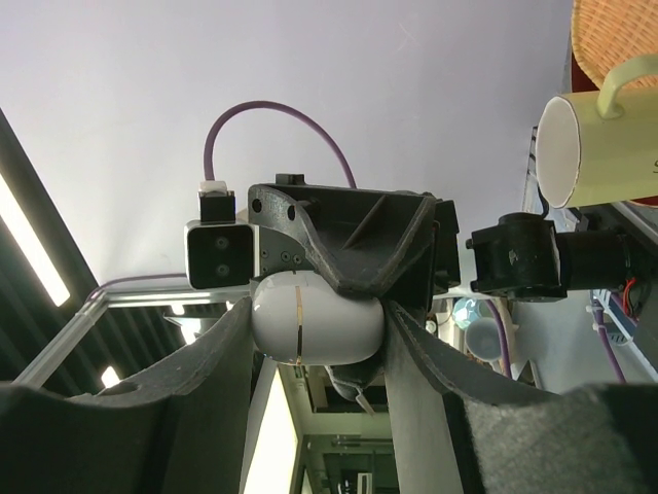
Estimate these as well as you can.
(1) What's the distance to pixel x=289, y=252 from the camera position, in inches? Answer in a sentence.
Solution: Pixel x=289, y=252 is at a depth of 9 inches.
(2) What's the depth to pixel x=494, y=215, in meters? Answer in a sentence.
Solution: Seen from the camera, pixel x=494, y=215 lies at a depth of 0.74 meters.
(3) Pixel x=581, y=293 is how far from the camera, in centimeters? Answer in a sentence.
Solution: In camera coordinates, pixel x=581, y=293 has a depth of 52 centimeters.
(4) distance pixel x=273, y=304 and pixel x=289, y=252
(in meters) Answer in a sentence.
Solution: The distance of pixel x=273, y=304 from pixel x=289, y=252 is about 0.10 meters.
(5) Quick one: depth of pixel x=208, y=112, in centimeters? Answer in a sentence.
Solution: The camera is separated from pixel x=208, y=112 by 68 centimeters.
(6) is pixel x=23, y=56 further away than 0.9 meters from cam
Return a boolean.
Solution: False
